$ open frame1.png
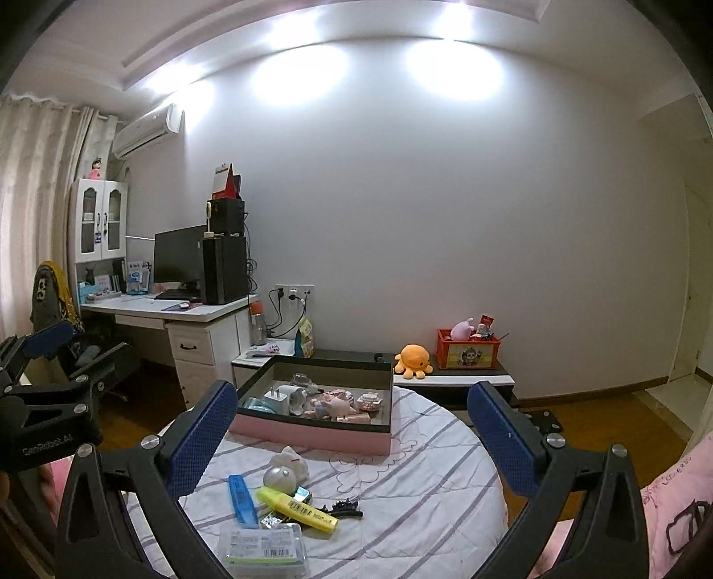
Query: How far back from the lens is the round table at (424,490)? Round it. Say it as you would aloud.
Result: twenty-nine centimetres
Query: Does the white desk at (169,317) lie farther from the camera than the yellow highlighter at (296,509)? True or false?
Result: true
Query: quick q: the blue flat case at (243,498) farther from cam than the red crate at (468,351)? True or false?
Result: false
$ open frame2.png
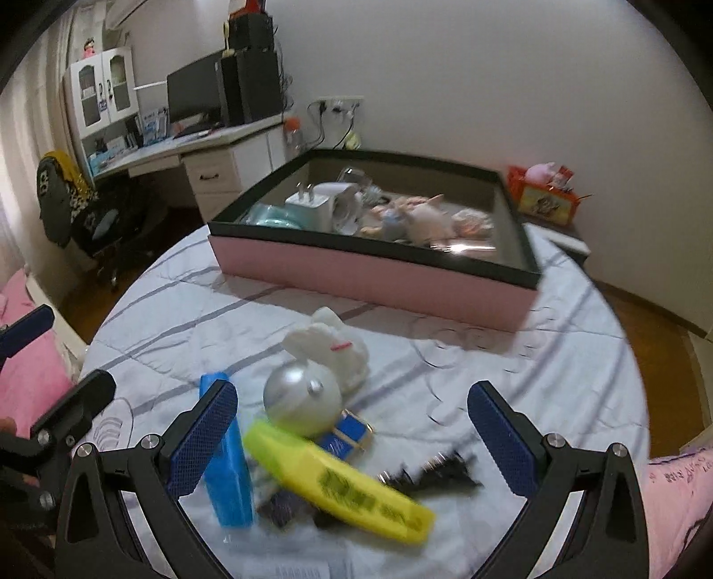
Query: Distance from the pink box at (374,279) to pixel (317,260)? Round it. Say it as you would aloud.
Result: five centimetres
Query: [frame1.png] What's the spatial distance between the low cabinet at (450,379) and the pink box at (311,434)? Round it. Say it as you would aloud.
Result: one hundred one centimetres
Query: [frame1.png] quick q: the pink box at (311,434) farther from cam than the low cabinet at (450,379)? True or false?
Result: false
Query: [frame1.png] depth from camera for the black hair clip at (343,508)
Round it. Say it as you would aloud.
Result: twenty-six centimetres
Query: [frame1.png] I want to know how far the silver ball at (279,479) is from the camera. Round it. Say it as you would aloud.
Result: twenty-eight centimetres
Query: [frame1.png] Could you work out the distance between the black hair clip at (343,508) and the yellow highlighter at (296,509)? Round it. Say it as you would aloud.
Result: six centimetres
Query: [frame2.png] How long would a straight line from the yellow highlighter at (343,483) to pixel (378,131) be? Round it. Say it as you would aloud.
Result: one hundred thirty-seven centimetres
